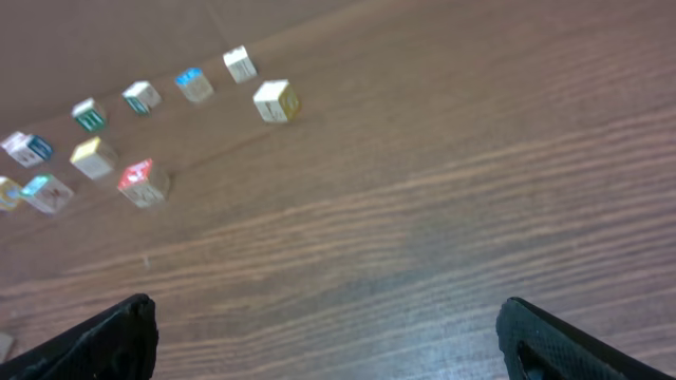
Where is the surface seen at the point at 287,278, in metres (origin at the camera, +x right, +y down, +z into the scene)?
(-0.031, 0.059, 0.225)

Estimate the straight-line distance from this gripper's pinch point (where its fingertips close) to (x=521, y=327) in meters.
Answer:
0.05

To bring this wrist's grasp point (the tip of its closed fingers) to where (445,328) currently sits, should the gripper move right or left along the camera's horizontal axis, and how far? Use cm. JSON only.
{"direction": "right", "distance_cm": 5.7}

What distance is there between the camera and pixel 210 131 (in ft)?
1.26

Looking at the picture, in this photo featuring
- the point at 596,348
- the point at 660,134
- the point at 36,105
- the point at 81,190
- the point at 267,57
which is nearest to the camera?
the point at 596,348

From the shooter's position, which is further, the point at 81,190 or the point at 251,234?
the point at 81,190

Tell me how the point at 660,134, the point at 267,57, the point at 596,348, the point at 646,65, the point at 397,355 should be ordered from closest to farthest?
the point at 596,348 < the point at 397,355 < the point at 660,134 < the point at 646,65 < the point at 267,57

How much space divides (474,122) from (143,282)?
0.933ft

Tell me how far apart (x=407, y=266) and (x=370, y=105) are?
173 mm

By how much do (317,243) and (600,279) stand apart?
15.9 cm

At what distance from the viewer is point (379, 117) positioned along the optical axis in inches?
11.99

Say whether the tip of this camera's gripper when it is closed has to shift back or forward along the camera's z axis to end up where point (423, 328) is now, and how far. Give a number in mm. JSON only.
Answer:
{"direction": "forward", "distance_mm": 83}

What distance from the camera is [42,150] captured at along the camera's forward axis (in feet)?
1.58

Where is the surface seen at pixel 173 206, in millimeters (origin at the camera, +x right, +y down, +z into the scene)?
(-149, 16, 315)

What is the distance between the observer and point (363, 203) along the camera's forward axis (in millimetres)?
246

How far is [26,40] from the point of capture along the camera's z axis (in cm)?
52.6

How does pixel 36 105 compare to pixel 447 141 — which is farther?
pixel 36 105

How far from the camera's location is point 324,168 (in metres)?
0.28

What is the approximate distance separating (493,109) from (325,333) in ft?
0.68

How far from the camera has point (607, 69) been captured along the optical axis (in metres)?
0.26

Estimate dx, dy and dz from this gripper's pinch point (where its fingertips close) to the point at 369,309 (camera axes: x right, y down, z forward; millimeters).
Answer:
(20, 34, 99)

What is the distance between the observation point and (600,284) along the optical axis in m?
0.17

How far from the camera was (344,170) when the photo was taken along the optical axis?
27.4 centimetres

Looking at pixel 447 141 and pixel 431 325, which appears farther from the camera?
pixel 447 141

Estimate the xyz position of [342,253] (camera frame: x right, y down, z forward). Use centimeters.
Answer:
(0.5, 4.2, 22.4)

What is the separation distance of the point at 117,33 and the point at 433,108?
1.658ft

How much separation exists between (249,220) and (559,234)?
209 millimetres
